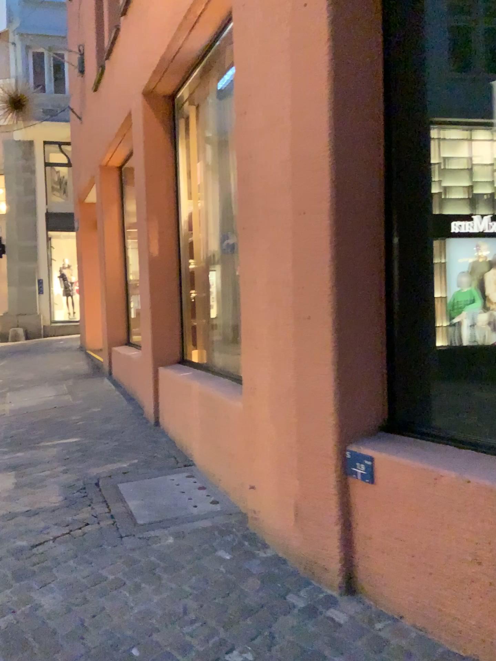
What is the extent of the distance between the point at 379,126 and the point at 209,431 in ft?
7.58

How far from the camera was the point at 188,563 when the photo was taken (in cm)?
267

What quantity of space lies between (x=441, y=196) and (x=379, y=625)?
67.0 inches

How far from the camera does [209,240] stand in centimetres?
484

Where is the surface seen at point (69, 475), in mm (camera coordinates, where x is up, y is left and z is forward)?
(-1104, 1287, 3979)

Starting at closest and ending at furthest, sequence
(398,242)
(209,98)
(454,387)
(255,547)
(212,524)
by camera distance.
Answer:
(454,387) → (398,242) → (255,547) → (212,524) → (209,98)

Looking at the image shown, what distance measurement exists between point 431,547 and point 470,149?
1.50m

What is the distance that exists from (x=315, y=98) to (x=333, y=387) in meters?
1.21

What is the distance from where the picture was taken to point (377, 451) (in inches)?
86.7

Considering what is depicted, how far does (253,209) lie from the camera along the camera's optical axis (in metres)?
2.82

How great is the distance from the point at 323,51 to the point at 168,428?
3.49 metres

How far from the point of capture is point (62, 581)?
2.59 meters

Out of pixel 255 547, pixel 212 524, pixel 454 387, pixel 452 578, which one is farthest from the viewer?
pixel 212 524

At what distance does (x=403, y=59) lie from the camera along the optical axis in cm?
231

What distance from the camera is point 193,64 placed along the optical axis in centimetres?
464

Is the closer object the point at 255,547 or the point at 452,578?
the point at 452,578

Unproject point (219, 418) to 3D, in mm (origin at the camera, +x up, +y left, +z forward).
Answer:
(-625, 179, 3598)

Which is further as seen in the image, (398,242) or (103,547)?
(103,547)

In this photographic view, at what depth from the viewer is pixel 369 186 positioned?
2.38 meters

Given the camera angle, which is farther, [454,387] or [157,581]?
[157,581]

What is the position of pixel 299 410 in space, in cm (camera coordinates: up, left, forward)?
(-39, -24, 244)

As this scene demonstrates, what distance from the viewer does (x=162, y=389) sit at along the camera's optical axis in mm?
4988

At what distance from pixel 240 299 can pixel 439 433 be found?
4.13 feet
